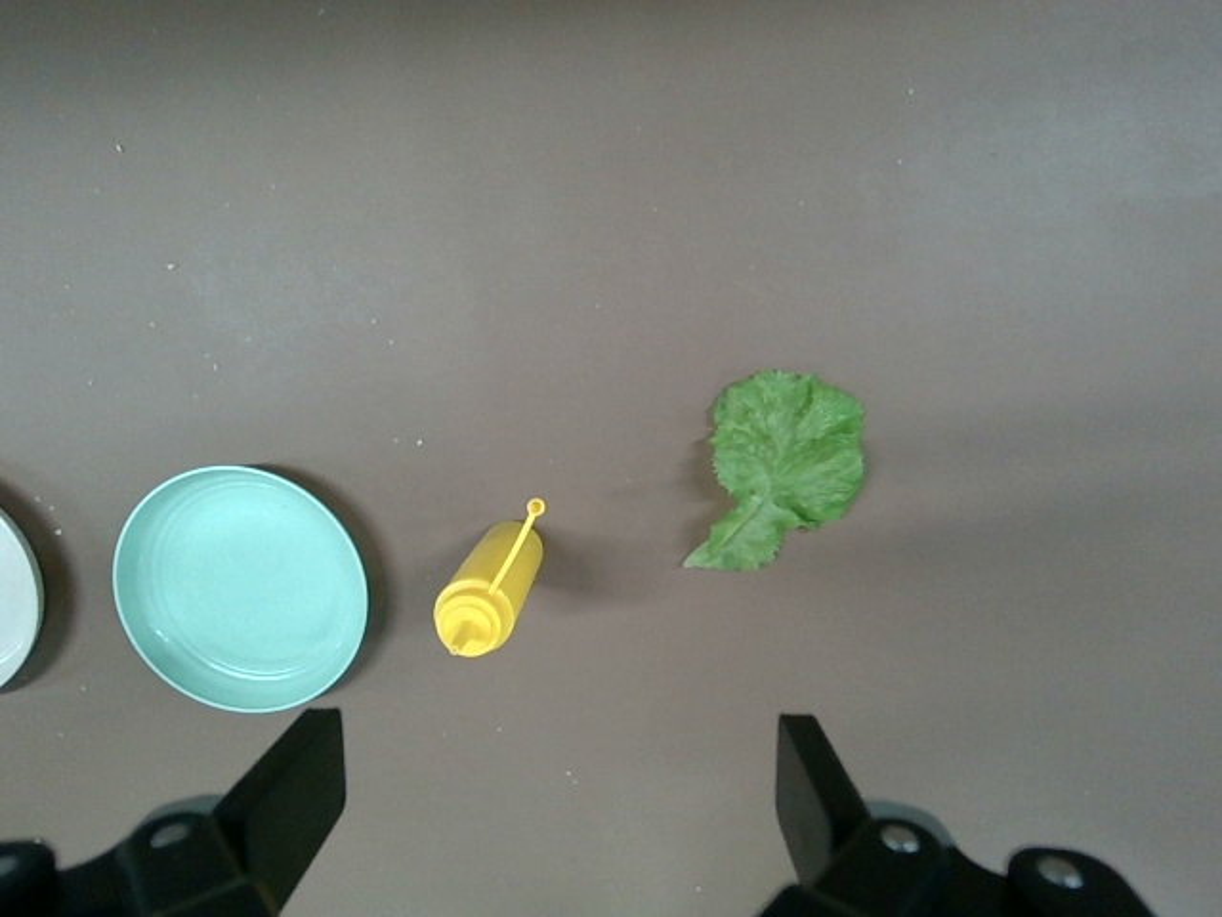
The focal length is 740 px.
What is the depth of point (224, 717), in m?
0.608
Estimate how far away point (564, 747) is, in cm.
60.0
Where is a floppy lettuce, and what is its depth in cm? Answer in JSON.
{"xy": [787, 430], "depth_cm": 54.2}
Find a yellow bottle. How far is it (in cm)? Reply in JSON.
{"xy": [478, 610], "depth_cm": 42.2}
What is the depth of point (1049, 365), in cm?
53.2
